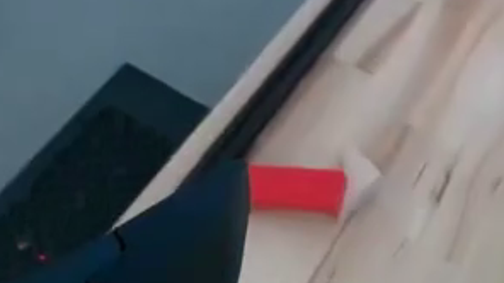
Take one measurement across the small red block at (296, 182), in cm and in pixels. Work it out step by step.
Real span ~ 3.0 cm
Endpoints: (295, 209), (297, 167)
Apparent span = sqrt((297 - 295)**2 + (209 - 167)**2) = 42 px
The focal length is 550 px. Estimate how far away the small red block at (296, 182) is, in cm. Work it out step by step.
Distance from the camera = focal length * real span / apparent span = 550 * 3.0 / 42 = 39.3 cm
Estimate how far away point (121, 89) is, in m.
0.78
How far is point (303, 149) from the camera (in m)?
0.45
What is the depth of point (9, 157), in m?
1.33
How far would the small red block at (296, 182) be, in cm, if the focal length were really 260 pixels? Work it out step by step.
Distance from the camera = focal length * real span / apparent span = 260 * 3.0 / 42 = 18.6 cm
